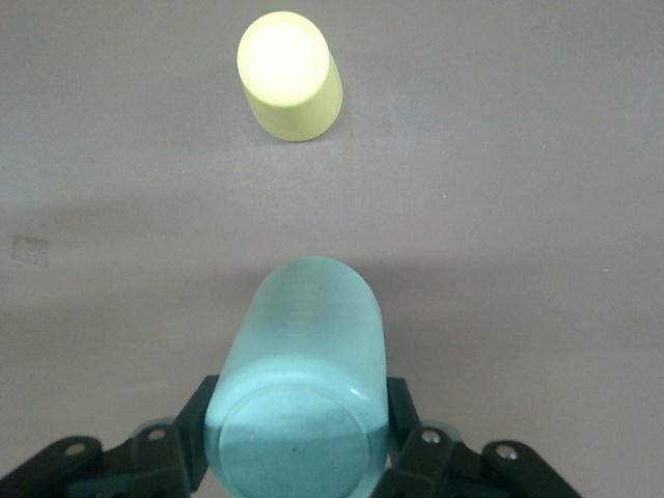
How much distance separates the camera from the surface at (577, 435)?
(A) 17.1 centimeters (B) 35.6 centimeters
B
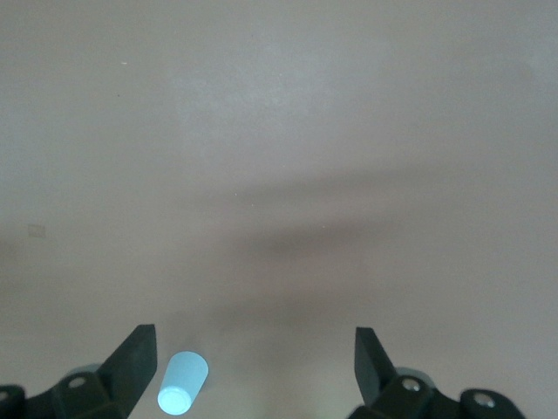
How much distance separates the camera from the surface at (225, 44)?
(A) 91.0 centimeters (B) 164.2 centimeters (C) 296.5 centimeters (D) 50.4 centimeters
D
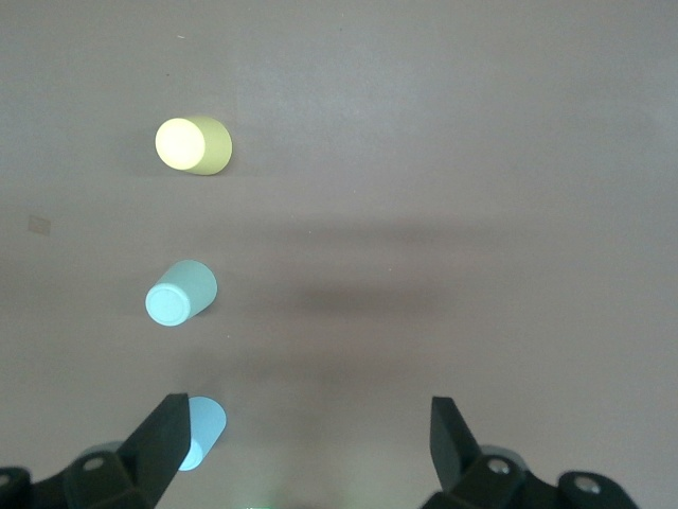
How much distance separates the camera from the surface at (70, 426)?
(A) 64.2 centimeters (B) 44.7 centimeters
A
